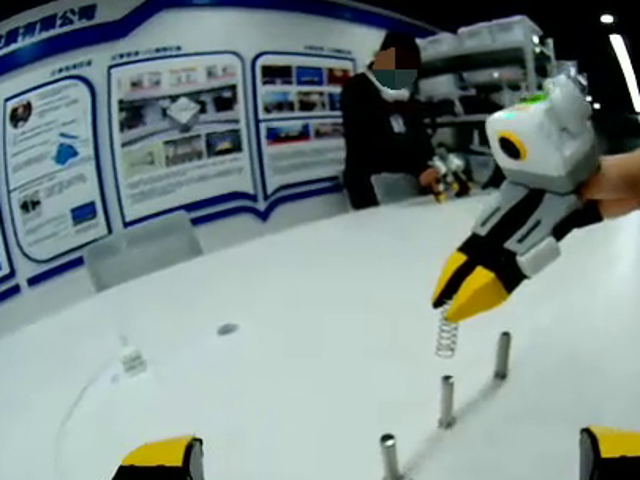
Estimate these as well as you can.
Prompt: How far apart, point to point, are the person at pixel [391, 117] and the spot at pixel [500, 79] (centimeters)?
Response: 249.3

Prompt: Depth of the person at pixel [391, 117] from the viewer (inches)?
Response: 58.2

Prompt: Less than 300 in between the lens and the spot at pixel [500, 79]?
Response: Yes.

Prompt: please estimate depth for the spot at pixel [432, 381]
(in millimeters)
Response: 333

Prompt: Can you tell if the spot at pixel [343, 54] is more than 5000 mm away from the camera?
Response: No.

